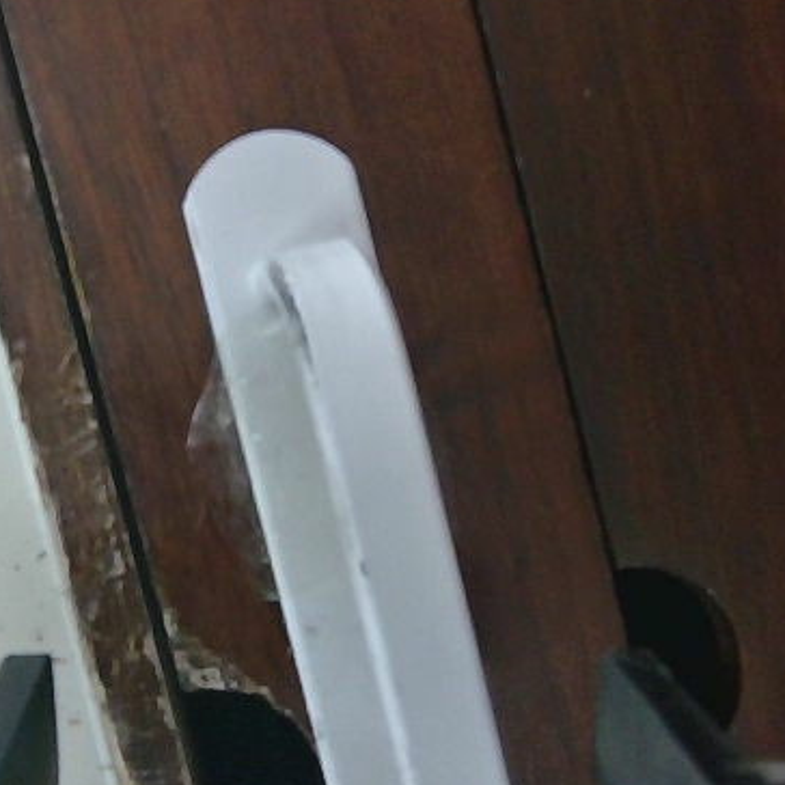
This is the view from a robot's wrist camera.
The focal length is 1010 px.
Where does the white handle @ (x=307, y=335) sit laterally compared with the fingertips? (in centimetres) left by 0.3
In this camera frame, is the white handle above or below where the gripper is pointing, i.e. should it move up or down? up
